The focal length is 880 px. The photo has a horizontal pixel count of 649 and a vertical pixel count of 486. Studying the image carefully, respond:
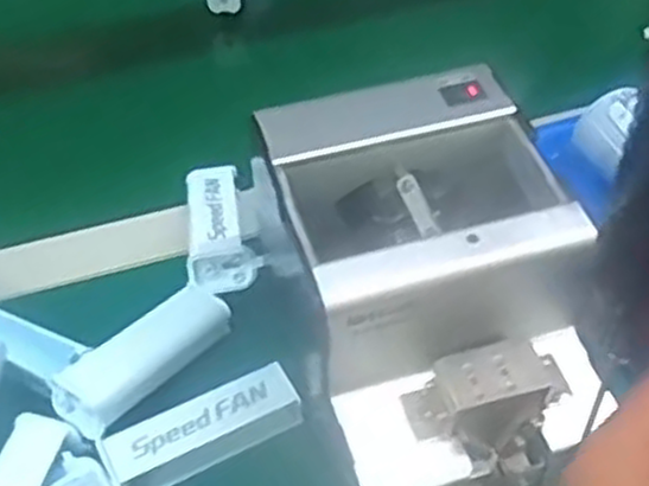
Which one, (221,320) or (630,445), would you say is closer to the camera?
(630,445)

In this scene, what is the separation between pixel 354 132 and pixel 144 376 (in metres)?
0.171

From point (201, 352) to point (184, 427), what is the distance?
5.9 cm

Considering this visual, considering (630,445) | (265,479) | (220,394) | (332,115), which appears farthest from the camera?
(265,479)

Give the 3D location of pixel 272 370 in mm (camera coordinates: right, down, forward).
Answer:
(-27, 67, 468)

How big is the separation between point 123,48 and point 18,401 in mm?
809

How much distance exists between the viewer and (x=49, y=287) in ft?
1.804

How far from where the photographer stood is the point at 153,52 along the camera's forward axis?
1169mm

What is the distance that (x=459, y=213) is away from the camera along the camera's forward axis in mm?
442

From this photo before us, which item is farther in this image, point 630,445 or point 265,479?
point 265,479

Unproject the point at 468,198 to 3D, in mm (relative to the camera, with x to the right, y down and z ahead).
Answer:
(72, -22, 438)

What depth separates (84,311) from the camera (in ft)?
1.834

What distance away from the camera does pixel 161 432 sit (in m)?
0.449

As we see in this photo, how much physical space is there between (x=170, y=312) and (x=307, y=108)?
0.144 meters

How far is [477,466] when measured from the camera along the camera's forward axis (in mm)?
379

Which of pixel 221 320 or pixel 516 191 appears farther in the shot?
pixel 221 320

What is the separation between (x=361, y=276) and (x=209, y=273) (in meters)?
0.162

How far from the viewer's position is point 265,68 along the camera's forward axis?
749 millimetres

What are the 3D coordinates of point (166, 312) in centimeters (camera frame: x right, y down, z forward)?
(-8.7, 3.8, 48.8)

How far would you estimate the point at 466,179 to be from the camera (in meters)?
0.436

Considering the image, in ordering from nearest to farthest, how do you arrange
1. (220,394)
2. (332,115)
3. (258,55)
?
1. (332,115)
2. (220,394)
3. (258,55)

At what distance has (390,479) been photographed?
0.373m

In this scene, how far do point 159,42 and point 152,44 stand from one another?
1.1 cm
